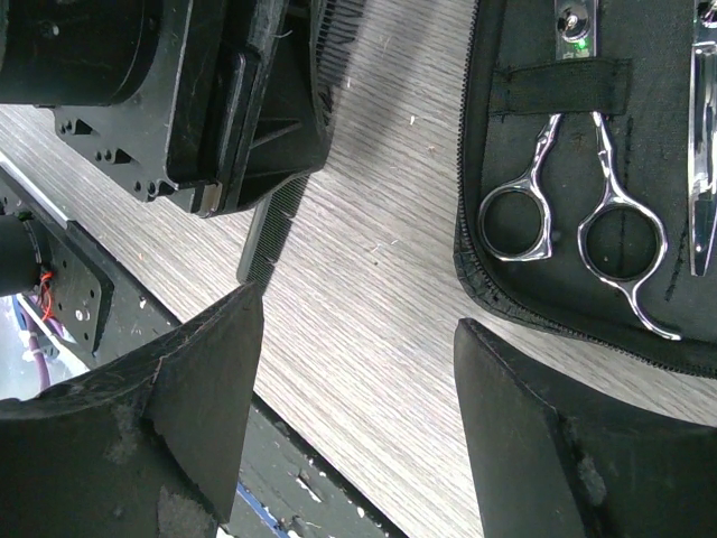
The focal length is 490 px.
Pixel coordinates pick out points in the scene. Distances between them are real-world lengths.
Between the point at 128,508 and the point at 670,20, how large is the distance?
0.17 metres

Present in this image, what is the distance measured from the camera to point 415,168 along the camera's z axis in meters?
0.19

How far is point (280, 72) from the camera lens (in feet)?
0.52

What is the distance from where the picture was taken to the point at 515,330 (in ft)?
0.60

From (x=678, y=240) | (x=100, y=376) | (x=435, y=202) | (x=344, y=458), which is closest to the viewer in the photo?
(x=100, y=376)

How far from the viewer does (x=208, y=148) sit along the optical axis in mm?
135

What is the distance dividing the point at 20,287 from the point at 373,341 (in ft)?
0.99

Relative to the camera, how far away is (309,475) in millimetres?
264

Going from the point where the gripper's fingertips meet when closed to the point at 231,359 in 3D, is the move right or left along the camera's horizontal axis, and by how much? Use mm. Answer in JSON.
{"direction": "left", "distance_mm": 29}

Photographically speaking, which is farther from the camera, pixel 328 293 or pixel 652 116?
pixel 328 293

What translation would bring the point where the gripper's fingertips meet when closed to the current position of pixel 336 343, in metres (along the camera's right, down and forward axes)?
(-0.008, 0.019, 0.086)

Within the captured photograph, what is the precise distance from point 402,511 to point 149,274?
8.38 inches

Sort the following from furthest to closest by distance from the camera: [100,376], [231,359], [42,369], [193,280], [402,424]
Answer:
1. [42,369]
2. [193,280]
3. [402,424]
4. [231,359]
5. [100,376]

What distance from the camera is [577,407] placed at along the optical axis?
0.08 meters

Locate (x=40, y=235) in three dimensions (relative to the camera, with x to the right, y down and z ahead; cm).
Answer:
(-24.2, -2.5, 36.8)

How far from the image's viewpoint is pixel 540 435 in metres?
0.08

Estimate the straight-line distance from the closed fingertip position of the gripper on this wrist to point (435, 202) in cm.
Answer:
6.9

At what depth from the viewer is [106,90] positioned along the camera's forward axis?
11.6 centimetres

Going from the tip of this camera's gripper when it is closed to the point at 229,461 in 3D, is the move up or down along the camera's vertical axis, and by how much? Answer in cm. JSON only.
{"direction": "down", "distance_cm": 3.0}

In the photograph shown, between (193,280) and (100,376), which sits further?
(193,280)

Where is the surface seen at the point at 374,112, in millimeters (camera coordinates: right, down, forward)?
(7, -65, 201)

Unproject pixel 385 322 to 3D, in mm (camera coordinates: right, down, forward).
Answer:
(12, 24, 216)

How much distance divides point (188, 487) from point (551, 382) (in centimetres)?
7.2

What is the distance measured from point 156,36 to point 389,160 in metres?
0.11

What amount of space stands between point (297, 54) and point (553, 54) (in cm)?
8.2

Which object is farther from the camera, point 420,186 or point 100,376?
point 420,186

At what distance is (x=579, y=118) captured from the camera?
0.15m
